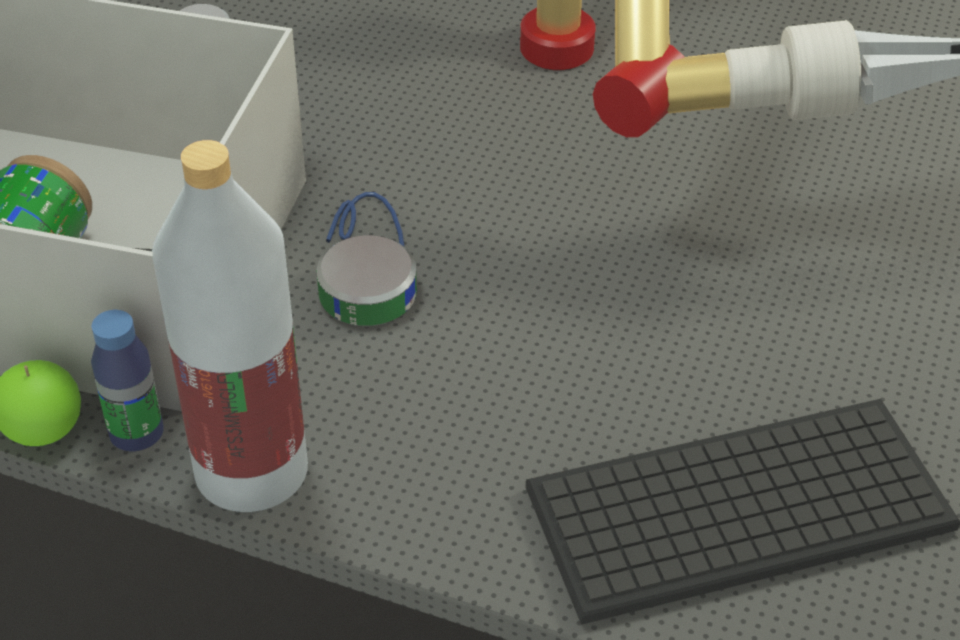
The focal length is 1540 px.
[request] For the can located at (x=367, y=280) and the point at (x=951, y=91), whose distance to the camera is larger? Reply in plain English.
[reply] I think the point at (x=951, y=91).
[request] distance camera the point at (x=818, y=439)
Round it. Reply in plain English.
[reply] Somewhere near 1.2 m.
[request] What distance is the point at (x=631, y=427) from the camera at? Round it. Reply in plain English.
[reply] Around 1.2 m.
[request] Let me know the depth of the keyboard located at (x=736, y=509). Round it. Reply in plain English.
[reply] The keyboard located at (x=736, y=509) sits about 1.2 m away.
